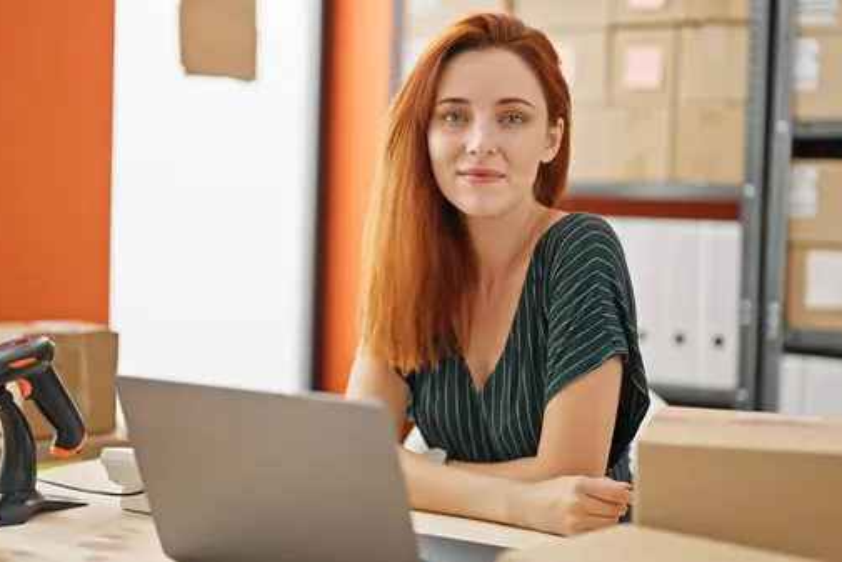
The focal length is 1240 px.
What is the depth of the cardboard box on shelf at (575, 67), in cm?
334.0
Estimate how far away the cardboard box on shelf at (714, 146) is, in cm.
322.3
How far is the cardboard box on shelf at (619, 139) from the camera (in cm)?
330.9
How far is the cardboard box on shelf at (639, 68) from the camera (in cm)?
327.1
